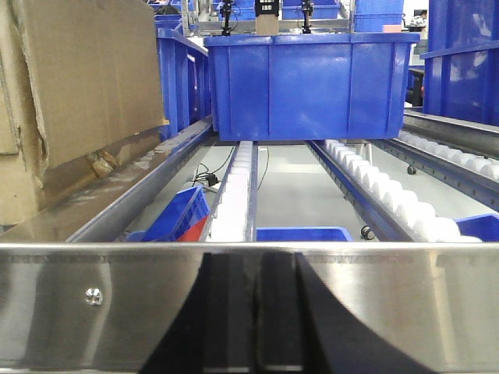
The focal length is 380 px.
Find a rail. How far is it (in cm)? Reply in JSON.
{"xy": [405, 304], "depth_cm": 16.5}
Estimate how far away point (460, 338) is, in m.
0.177
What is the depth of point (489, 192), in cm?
44.1
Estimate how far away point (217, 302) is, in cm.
8.5
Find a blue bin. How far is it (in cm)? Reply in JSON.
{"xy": [309, 81], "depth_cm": 66.2}
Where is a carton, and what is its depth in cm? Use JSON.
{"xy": [78, 101], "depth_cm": 30.7}
